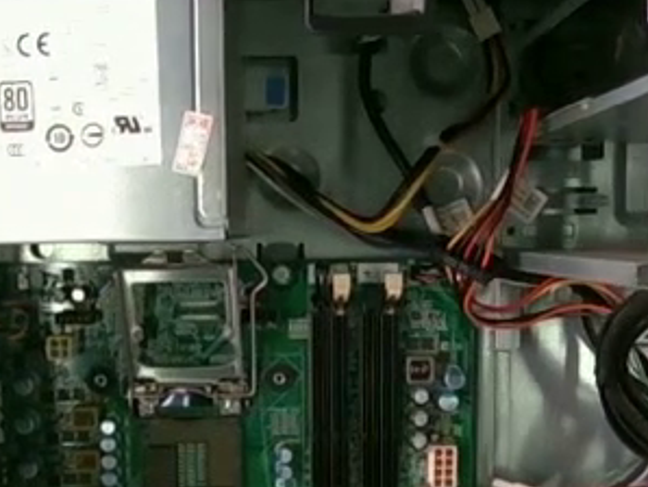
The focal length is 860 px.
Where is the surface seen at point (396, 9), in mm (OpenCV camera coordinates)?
(18, -57, 222)

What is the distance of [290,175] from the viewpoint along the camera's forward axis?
34.2 centimetres

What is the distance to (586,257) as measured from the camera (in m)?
0.27

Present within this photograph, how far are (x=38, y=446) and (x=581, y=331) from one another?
0.24 m

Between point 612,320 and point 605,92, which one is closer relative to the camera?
point 605,92

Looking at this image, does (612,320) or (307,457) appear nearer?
(612,320)

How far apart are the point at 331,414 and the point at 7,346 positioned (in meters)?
0.14

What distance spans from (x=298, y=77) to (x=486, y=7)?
0.258ft

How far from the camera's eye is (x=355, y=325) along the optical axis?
356 mm

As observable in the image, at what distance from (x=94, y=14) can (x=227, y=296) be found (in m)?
0.16

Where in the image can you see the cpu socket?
[190, 464]

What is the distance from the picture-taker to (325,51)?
36.7 cm

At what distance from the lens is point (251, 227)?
36.5 centimetres

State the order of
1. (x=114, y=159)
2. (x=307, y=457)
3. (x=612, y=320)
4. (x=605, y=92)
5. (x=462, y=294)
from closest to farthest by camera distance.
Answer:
1. (x=114, y=159)
2. (x=605, y=92)
3. (x=612, y=320)
4. (x=462, y=294)
5. (x=307, y=457)

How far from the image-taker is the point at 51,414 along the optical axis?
352 millimetres

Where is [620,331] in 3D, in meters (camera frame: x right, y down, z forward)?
(0.104, 0.032, 0.309)

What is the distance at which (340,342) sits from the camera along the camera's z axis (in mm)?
354

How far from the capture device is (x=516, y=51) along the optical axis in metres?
0.36
